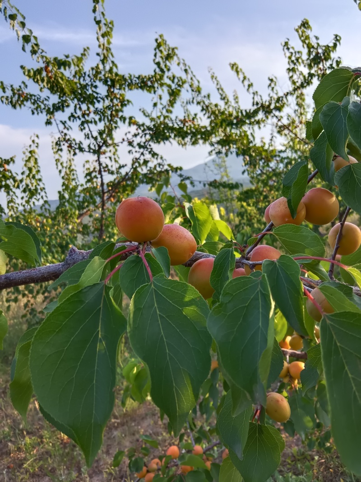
| true distance the twig at pixel (338,244) to the green leaf at pixel (79,364) (inches) | 11.7 |
| camera-to-apricot at pixel (139,218) distance (inches) | 14.5 |
| farther from lens, the spot at (190,317) or the twig at pixel (338,244) | twig at pixel (338,244) |
| depth at the green leaf at pixel (79,364) (inches) | 10.2 |
| deeper of the spot at (107,340) and the spot at (337,131) | spot at (337,131) |
| the spot at (43,335) camera range (inches) | 10.2 |
